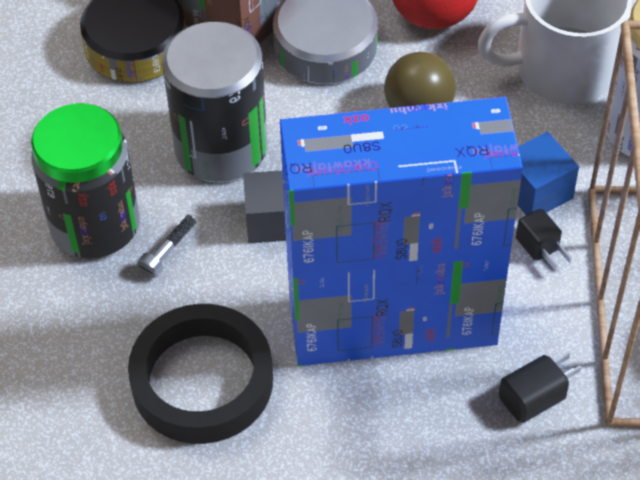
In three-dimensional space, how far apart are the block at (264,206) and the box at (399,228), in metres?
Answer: 0.19 metres
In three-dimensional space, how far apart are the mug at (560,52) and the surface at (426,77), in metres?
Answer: 0.11 metres
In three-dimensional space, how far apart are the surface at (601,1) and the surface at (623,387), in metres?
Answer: 0.34 metres
